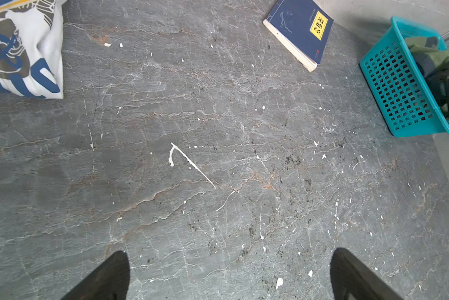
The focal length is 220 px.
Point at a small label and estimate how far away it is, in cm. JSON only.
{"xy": [318, 26], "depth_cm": 47.5}
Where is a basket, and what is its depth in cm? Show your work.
Location: (410, 110)
Endpoints: (390, 27), (436, 132)
Size in the image = sqrt((436 - 390)^2 + (132 - 27)^2) = 115 px
True size ≈ 22.3 cm
Depth = focal length * true size / size in the image = 220 * 22.3 / 115 = 42.7 cm
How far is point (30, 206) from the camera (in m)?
0.174
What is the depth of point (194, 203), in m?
0.238
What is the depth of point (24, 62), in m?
0.174
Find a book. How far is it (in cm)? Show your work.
Location: (298, 23)
Endpoints: (277, 2), (324, 48)
Size in the image = sqrt((324 - 277)^2 + (48 - 2)^2) = 66 px
True size ≈ 12.6 cm
Depth = focal length * true size / size in the image = 220 * 12.6 / 66 = 42.0 cm
